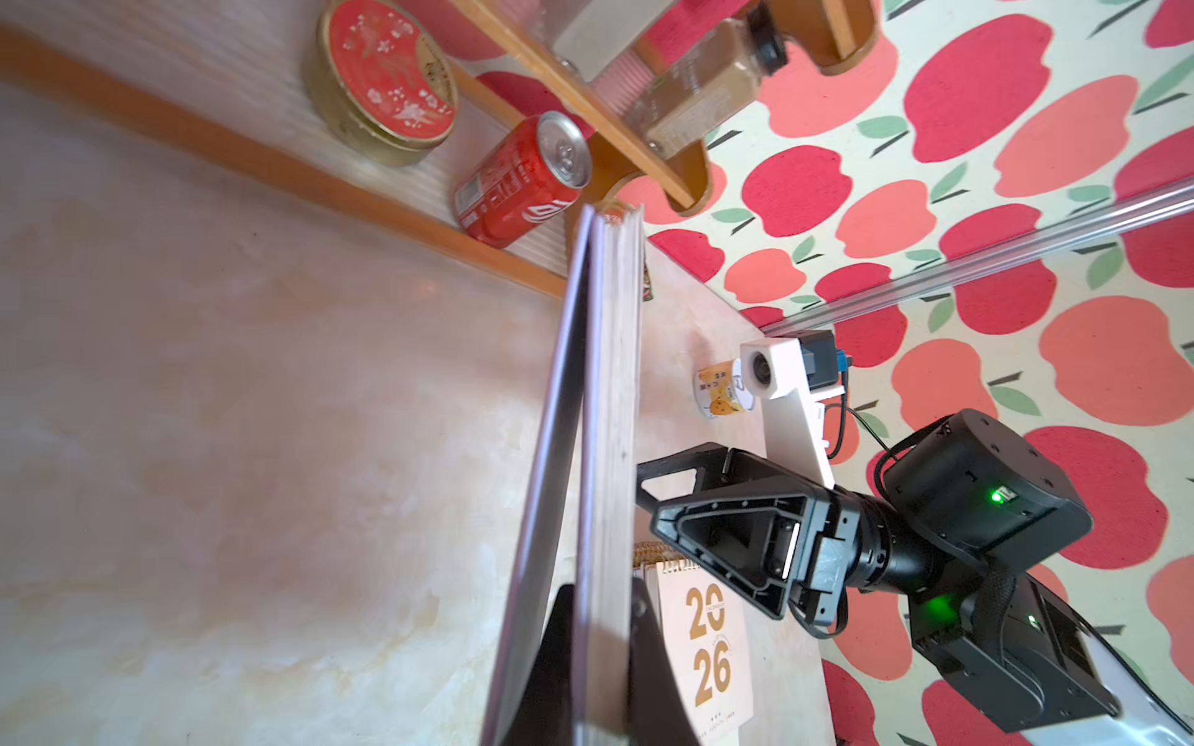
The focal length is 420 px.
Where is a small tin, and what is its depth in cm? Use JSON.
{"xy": [375, 68], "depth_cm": 28.9}
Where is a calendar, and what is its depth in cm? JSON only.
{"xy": [703, 615], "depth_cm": 37.2}
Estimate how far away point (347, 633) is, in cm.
23.7
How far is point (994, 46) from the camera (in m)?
0.45
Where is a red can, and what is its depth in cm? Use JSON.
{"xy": [528, 179], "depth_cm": 29.9}
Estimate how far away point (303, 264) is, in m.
0.27
